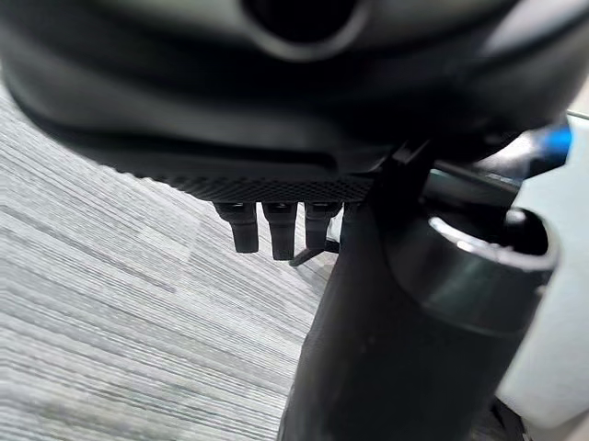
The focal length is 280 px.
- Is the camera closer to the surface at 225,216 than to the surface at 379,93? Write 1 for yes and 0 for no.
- 0
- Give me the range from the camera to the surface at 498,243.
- 57 millimeters
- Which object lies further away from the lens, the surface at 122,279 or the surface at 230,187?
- The surface at 122,279
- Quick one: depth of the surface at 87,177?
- 410 millimeters
